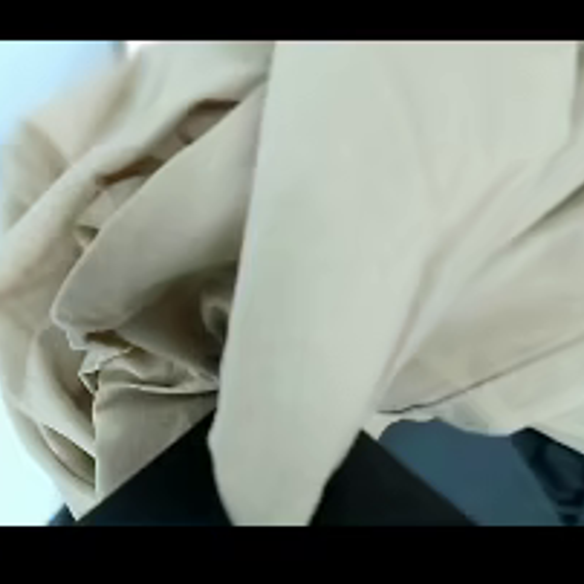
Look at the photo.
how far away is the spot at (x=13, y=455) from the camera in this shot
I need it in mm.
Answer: about 424 millimeters
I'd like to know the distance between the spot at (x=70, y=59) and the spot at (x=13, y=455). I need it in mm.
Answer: about 241 millimeters
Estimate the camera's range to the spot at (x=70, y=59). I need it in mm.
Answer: about 372 millimeters
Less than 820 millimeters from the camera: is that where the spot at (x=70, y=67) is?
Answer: yes
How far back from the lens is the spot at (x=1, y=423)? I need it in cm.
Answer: about 42.6 centimeters
